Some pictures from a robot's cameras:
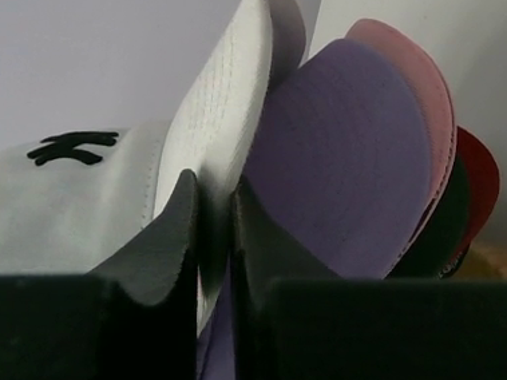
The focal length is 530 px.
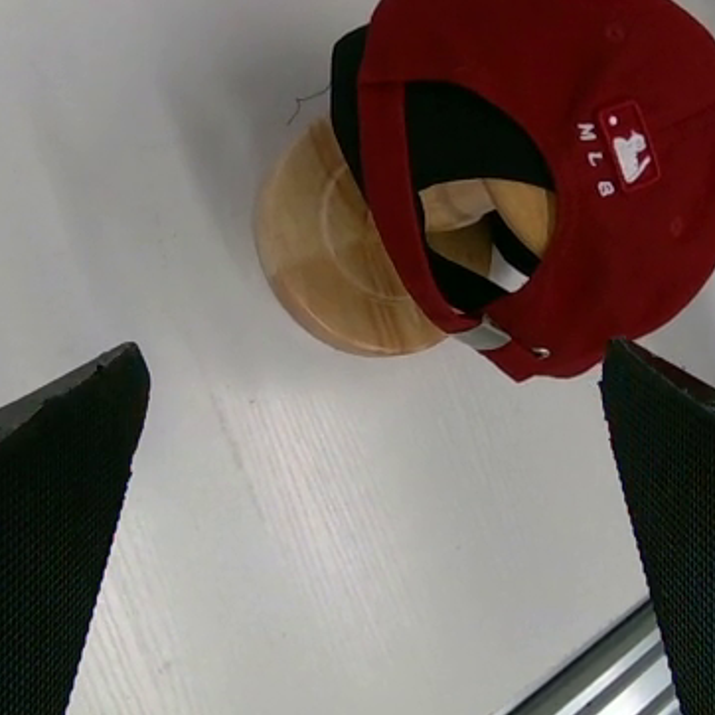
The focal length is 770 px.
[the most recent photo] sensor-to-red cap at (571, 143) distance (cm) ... 26.6
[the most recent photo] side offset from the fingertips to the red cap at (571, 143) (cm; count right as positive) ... +6.8
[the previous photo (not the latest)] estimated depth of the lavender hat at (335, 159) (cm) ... 15.9
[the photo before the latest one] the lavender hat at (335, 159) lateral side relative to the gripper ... right
